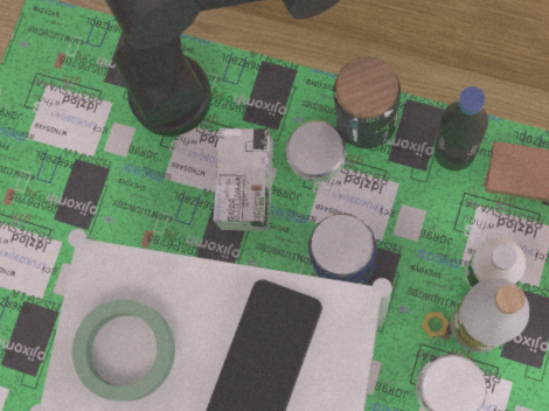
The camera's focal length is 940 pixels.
Could you estimate how far the bottle @ (495, 262) is from the camera?
=> The bottle @ (495, 262) sits about 116cm away.
Find the real distance, not the image one, between the bottle @ (495, 262) and pixel (368, 398).
=> About 27cm apart.
depth from camera for the box @ (243, 179)
=> I'd estimate 130cm.
How far do you reckon pixel (195, 116) is from the box @ (243, 179)?
=> Approximately 14cm.
